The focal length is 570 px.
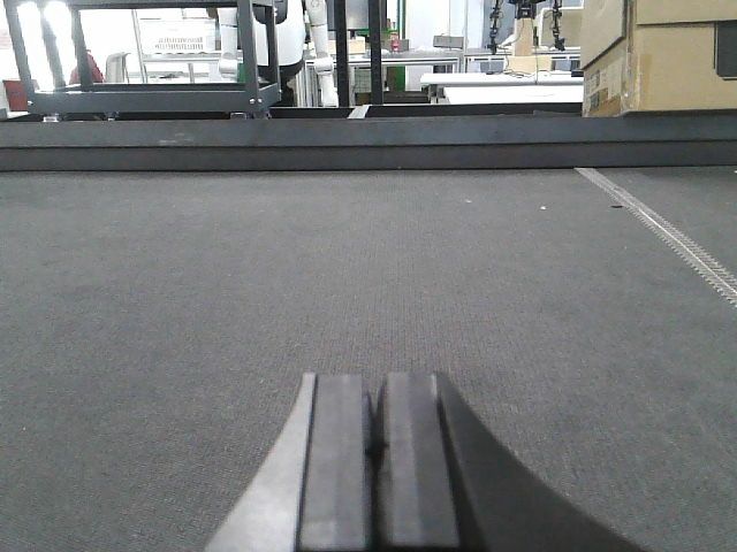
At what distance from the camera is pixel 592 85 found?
3.236 feet

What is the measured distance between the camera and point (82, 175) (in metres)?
0.919

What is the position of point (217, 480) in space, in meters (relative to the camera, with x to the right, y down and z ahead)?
(-0.077, 0.114, 0.292)

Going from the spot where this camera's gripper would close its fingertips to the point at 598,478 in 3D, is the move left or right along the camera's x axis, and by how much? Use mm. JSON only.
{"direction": "right", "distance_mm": 114}

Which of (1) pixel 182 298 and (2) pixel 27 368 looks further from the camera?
(1) pixel 182 298

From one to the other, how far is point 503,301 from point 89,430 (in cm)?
31.4

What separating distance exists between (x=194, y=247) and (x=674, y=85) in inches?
27.24

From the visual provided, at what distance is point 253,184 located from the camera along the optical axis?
84.5cm

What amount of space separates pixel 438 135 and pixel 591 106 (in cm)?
32.2

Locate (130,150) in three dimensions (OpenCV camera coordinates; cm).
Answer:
(-38.0, -17.2, 91.9)

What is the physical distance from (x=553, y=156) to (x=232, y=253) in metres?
0.532

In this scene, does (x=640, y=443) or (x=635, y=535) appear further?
(x=640, y=443)

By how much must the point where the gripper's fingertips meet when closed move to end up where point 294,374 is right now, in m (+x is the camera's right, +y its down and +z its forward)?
(-0.049, 0.048, 0.260)

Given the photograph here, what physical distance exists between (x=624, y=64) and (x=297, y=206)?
0.523m

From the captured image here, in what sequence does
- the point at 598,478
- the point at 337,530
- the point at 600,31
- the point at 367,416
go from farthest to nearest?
the point at 600,31, the point at 598,478, the point at 367,416, the point at 337,530

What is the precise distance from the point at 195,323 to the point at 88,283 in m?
0.148

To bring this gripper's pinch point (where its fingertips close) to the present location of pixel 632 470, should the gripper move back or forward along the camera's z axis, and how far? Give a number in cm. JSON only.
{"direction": "forward", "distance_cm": 16.9}

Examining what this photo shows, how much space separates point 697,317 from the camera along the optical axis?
1.433 ft

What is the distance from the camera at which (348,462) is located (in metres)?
0.083

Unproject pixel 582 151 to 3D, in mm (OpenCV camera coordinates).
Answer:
(325, -161, 870)

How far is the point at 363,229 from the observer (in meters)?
0.658

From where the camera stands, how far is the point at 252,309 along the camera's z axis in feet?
1.556

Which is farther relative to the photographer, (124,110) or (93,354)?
(124,110)

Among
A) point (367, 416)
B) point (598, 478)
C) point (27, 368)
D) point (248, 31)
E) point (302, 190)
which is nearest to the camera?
point (367, 416)

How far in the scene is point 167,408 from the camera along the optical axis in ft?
1.148

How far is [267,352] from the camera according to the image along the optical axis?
409 millimetres

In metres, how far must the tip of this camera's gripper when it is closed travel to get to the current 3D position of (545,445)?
0.223
